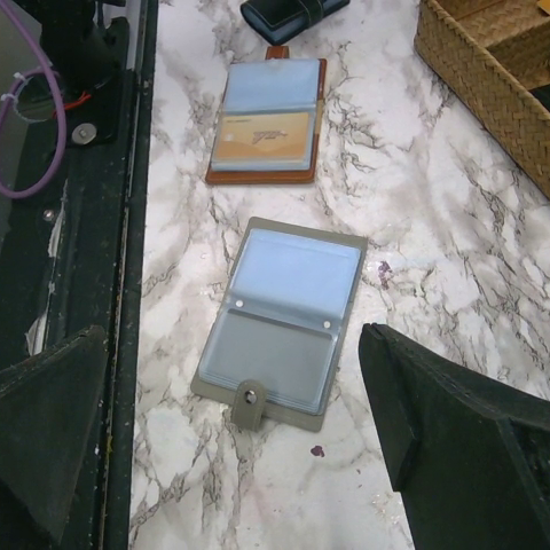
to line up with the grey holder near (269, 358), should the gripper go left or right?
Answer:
right
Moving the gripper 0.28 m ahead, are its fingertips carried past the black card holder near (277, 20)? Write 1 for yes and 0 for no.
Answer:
0
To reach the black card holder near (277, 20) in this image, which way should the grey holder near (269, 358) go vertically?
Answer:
up
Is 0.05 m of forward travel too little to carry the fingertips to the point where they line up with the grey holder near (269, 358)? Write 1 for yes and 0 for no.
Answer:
1
